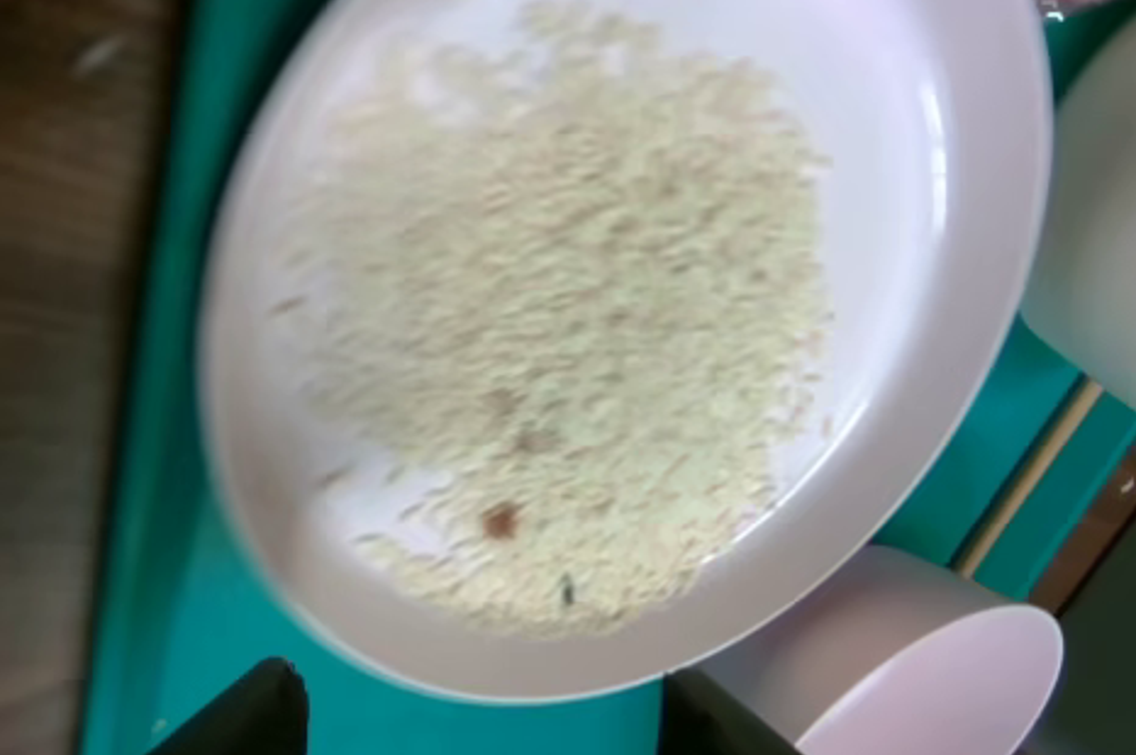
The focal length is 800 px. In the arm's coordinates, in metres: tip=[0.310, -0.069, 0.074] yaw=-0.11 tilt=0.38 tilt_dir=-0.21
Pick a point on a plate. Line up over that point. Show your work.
Plate: pixel (903, 59)
Where the gripper would land: (340, 422)
Offset right in the image ≈ 0.125 m
Offset up in the image ≈ 0.064 m
Image right, in the arm's axes = (cos(yaw), sin(yaw)) = (cos(-0.11), sin(-0.11)) = (0.994, -0.110)
Image up, in the arm's axes = (-sin(yaw), cos(yaw)) = (0.110, 0.994)
Move = offset right × image right + offset up × image up = 0.125 × (0.994, -0.110) + 0.064 × (0.110, 0.994) = (0.131, 0.050) m
New position = tip + move = (0.310, -0.069) + (0.131, 0.050) = (0.441, -0.019) m
Distance to move = √(0.131² + 0.050²) = 0.140 m
Lined up before the move (within 0.02 m)? 0.140 ≥ 0.02, so no
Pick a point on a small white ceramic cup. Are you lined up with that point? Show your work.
Small white ceramic cup: pixel (864, 644)
Where the gripper would land: (340, 422)
Offset right in the image ≈ 0.125 m
Offset up in the image ≈ -0.073 m
Image right, in the arm's axes = (cos(yaw), sin(yaw)) = (cos(-0.11), sin(-0.11)) = (0.994, -0.110)
Image up, in the arm's axes = (-sin(yaw), cos(yaw)) = (0.110, 0.994)
Move = offset right × image right + offset up × image up = 0.125 × (0.994, -0.110) + (-0.073) × (0.110, 0.994) = (0.116, -0.086) m
New position = tip + move = (0.310, -0.069) + (0.116, -0.086) = (0.426, -0.155) m
Distance to move = √(0.116² + (-0.086)²) = 0.144 m
Lined up (within 0.02 m)? 0.144 ≥ 0.02, so no
